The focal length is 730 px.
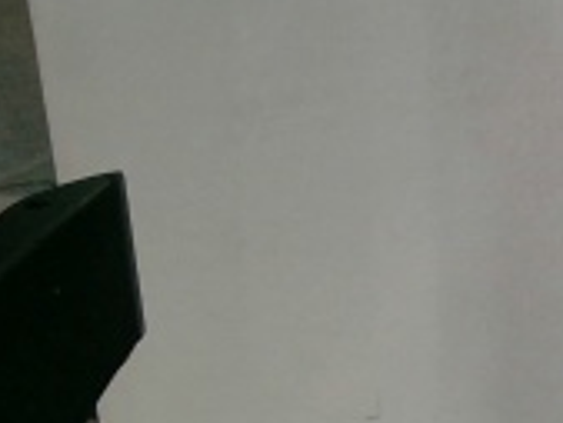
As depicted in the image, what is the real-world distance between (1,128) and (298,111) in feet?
0.536

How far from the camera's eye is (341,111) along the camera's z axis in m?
0.234

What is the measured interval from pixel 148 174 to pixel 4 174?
128 mm

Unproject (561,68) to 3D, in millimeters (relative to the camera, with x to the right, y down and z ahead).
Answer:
(88, -45, 214)

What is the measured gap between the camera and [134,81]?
248 mm

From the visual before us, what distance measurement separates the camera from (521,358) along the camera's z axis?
239mm

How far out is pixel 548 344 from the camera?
0.773ft

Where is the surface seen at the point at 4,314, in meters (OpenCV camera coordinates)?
(-0.025, 0.010, 0.075)

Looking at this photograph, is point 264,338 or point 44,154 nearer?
point 264,338

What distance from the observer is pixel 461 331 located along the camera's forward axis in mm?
242

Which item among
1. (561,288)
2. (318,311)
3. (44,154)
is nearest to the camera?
(561,288)

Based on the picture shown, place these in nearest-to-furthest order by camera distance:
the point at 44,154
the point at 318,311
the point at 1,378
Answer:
the point at 1,378, the point at 318,311, the point at 44,154

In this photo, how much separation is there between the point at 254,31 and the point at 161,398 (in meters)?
0.132

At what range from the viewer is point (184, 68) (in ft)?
0.798

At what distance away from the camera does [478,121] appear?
0.224m

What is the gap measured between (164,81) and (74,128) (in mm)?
35

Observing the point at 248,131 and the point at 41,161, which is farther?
the point at 41,161

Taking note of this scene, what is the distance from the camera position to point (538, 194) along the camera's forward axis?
225 mm

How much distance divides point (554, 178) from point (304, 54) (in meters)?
0.090

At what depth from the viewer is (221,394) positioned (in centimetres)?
26.7

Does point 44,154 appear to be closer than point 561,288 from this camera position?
No

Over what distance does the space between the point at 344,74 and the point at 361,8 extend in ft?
0.072

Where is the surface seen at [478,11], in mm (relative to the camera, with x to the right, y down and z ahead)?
(61, -63, 217)
